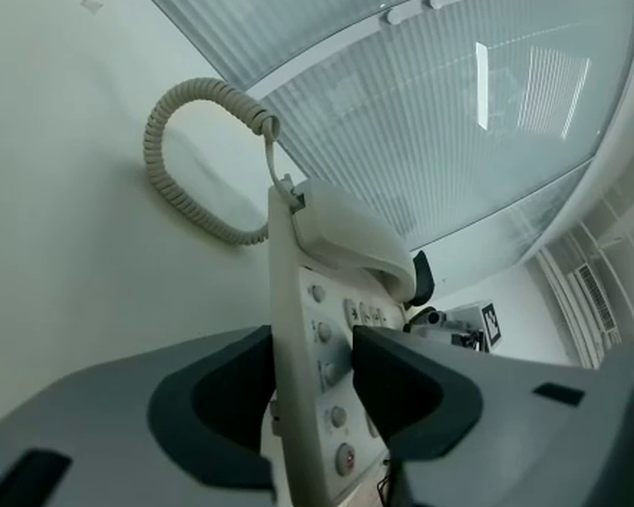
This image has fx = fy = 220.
### Which of point (x=428, y=318) and point (x=116, y=232) is at the front, depth-wise?
(A) point (x=428, y=318)
(B) point (x=116, y=232)
(B)

### Which of point (x=466, y=354) and point (x=376, y=30) is at the front, depth-wise?
(A) point (x=376, y=30)
(B) point (x=466, y=354)
(B)

### Which of point (x=192, y=50) and point (x=214, y=221) is at the front, depth-wise?
(A) point (x=192, y=50)
(B) point (x=214, y=221)
(B)

### Quick sanity check: point (x=164, y=244) more than 30cm out from the camera?
(A) No
(B) Yes
(A)

### Checking: how far is point (x=466, y=354) from point (x=192, y=50)?
(A) 95.6cm
(B) 30.1cm
(C) 44.3cm
(D) 65.0cm
(C)

